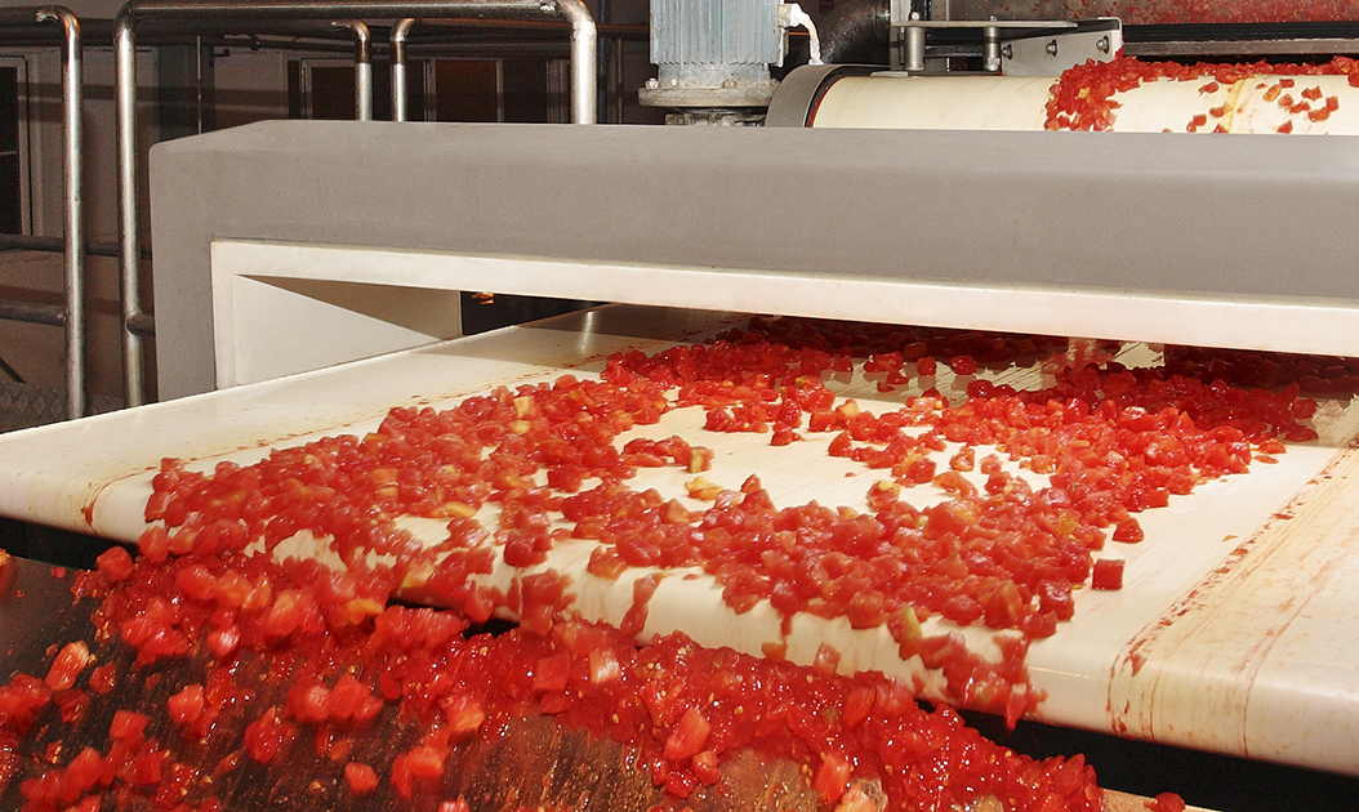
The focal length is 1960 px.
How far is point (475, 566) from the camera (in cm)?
266.5
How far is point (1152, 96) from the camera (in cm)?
451.7
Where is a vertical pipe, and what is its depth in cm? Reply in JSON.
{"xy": [74, 197], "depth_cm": 436.0}
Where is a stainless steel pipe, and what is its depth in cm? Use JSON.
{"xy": [400, 68], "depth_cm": 461.0}
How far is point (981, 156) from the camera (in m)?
2.943
